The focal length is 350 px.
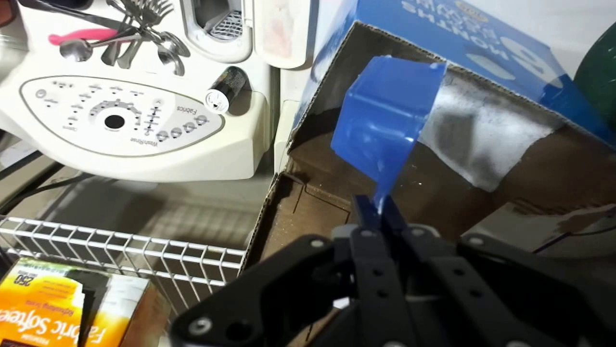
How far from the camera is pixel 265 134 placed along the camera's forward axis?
2.257 ft

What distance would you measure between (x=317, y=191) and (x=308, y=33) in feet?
0.920

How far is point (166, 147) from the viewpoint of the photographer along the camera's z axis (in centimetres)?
58.6

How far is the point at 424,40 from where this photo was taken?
297 mm

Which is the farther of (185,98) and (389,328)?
(185,98)

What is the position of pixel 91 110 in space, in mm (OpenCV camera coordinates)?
(-373, -111, 600)

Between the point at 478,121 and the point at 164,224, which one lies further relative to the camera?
the point at 164,224

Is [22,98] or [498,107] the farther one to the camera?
[22,98]

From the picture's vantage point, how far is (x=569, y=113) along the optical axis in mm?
323

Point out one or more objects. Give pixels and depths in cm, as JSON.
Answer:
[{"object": "crumpled whitish sheet", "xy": [481, 135], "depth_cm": 48.1}, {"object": "translucent blue scoop", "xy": [385, 115], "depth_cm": 15.9}]

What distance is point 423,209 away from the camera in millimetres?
411

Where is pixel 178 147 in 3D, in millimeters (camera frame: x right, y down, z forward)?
(-220, -47, 586)

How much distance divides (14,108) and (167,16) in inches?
12.04

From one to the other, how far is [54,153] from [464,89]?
2.131ft

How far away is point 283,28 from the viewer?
531 millimetres

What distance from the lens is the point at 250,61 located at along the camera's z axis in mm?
588

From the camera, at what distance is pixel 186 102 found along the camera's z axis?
0.611 metres

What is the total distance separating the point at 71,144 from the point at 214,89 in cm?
26.7
